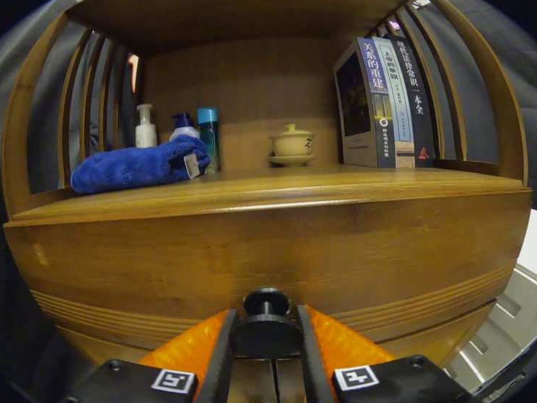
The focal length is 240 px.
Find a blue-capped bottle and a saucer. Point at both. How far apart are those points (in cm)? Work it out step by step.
Blue-capped bottle: pixel (207, 115), depth ≈ 41.6 cm
Saucer: pixel (284, 160), depth ≈ 41.4 cm
Difference in the image plane ≈ 18.8 cm
Depth difference = 41.6 - 41.4 = 0.2 cm
Distance = √(difference in the image plane² + depth difference²) = √(18.8² + 0.2²) = 18.8 cm
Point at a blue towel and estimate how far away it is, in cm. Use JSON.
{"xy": [120, 169], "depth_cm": 24.9}
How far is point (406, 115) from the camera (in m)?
0.283
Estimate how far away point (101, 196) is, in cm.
21.7
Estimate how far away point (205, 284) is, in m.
0.147
